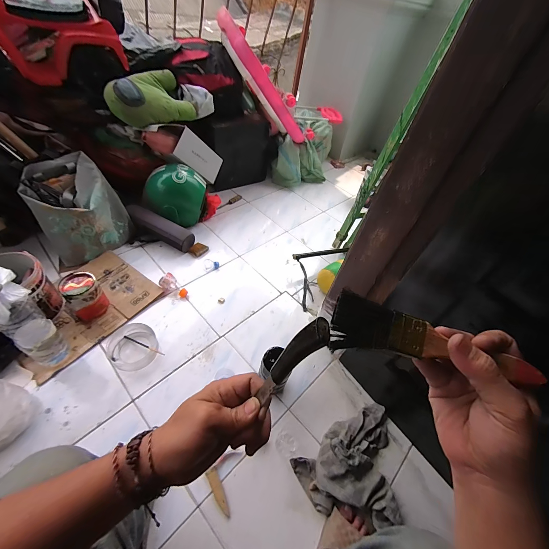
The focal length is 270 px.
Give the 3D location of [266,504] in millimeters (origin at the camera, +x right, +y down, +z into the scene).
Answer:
(-20, 544, 636)

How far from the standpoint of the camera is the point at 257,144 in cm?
148.5

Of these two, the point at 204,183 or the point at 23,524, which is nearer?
the point at 23,524

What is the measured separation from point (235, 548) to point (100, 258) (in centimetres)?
104.1

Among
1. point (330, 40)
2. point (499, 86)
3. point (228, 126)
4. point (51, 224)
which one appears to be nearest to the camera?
point (499, 86)

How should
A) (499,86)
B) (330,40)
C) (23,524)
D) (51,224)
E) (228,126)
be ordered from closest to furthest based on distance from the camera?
(23,524), (499,86), (51,224), (228,126), (330,40)

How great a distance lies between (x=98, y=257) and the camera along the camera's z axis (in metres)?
1.090

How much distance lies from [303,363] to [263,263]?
0.483 m

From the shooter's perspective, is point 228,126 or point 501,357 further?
point 228,126

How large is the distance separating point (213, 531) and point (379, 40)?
2140 mm

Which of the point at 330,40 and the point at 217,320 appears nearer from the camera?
the point at 217,320

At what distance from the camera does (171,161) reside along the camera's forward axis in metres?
1.203

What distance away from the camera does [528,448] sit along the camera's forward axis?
0.180m

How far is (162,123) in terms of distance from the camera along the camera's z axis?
1.122 m

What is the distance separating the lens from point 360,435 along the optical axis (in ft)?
2.350

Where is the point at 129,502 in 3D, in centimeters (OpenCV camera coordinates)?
(-12.6, 19.9, 23.4)

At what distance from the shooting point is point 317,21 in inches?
61.28

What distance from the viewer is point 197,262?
1.126 meters

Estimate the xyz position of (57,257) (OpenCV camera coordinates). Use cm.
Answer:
(-84.6, -6.7, 104.8)

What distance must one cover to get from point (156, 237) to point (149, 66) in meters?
0.758

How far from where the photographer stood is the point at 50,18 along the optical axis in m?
1.044

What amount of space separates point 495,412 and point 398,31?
1955 millimetres

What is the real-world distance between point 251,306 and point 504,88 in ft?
2.785
